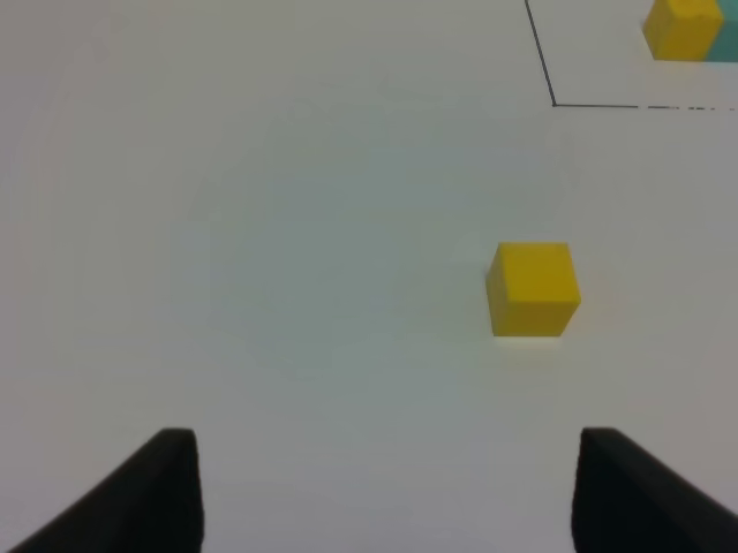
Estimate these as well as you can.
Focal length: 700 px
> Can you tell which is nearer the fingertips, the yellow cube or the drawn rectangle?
yellow cube
